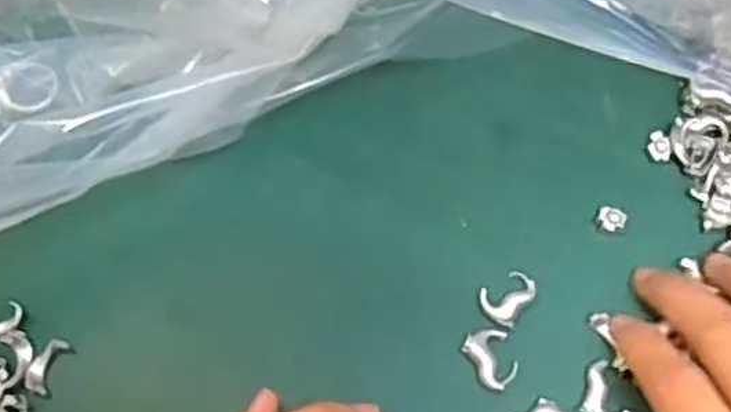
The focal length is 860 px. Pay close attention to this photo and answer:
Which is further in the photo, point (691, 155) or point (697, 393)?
point (691, 155)

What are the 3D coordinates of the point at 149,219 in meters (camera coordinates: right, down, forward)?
(-0.076, 0.005, 0.301)

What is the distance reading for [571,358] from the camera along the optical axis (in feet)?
0.941

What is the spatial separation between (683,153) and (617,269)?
50 mm

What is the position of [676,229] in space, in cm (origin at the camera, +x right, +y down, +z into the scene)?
(10.9, 0.8, 30.3)

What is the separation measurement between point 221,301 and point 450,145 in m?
0.099

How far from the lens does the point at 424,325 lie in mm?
291

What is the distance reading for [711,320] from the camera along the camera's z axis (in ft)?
0.843

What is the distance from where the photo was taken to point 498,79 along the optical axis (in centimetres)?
32.2

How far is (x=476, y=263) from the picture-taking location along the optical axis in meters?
0.297

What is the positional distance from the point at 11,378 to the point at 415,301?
135mm

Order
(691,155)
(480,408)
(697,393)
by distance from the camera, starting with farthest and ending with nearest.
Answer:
(691,155)
(480,408)
(697,393)

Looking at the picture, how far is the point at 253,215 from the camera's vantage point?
30.3 centimetres

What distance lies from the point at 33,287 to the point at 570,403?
183 millimetres

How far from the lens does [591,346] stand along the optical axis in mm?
288

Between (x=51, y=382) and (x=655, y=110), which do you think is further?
(x=655, y=110)

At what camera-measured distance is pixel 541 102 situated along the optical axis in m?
0.318

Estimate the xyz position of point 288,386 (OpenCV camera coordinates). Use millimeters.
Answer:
(-25, 60, 285)

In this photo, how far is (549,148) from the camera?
0.313m

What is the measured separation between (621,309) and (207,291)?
0.140 metres

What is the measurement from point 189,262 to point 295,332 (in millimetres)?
44

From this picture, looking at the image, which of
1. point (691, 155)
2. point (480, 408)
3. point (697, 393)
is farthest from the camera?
point (691, 155)

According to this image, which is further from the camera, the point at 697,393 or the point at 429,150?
the point at 429,150
